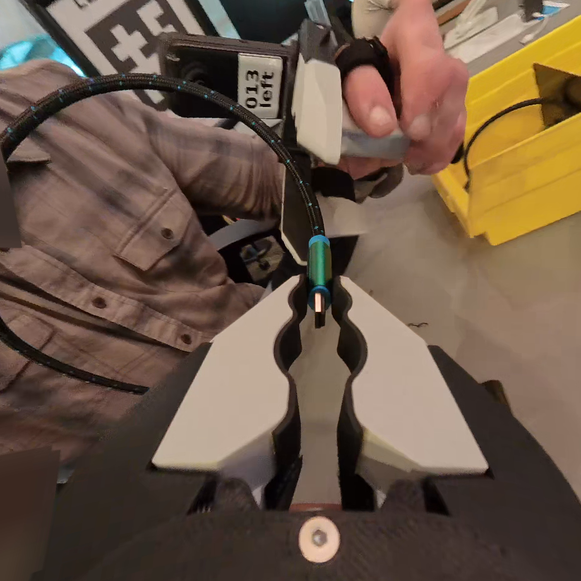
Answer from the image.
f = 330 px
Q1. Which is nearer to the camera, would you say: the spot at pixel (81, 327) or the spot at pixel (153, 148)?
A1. The spot at pixel (81, 327)

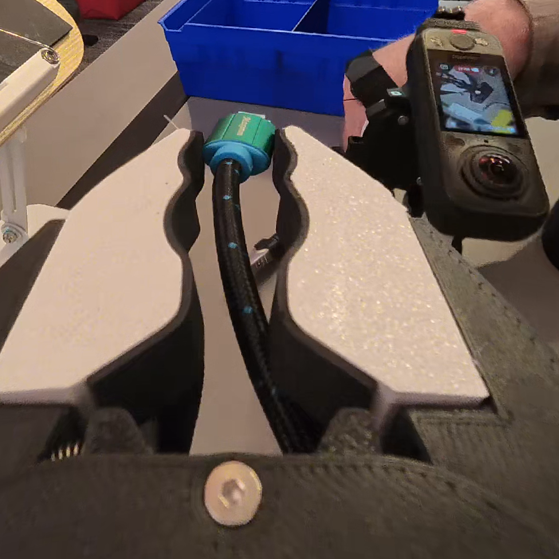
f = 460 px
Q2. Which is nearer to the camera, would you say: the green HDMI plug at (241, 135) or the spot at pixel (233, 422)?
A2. The green HDMI plug at (241, 135)

